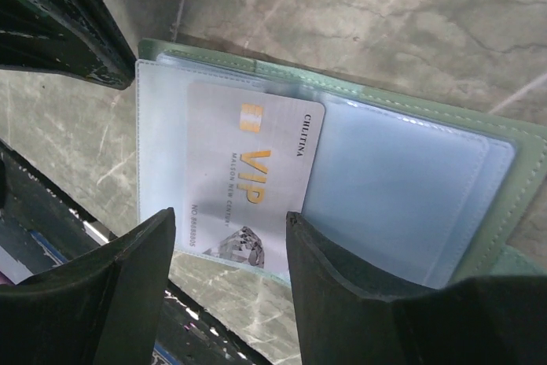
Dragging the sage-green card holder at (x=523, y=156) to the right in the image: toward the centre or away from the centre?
away from the centre
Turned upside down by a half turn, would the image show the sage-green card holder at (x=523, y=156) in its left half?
yes
